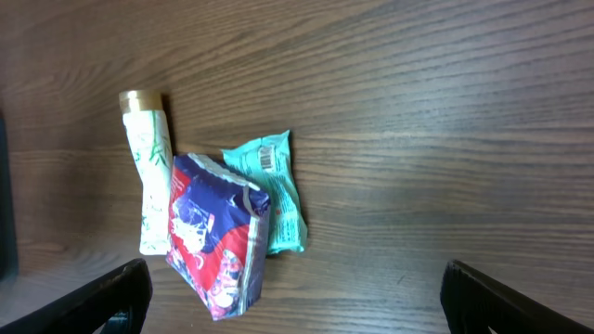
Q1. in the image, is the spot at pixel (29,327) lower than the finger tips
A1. yes

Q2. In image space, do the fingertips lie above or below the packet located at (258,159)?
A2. below

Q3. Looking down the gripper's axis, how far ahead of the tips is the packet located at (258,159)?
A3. 213 mm

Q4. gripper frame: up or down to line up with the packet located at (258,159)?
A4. down

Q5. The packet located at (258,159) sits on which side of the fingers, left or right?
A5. left

